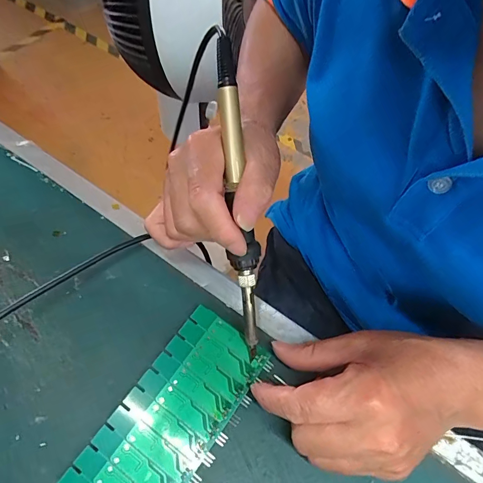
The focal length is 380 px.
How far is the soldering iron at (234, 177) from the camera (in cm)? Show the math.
Edge pixels: (229, 41), (250, 354)
Actual size across the view: about 20.3 cm
Size in pixels = sqrt((250 - 229)^2 + (354 - 41)^2) = 314 px
Distance from the camera = focal length * actual size / size in pixels = 380 * 20.3 / 314 = 24.6 cm
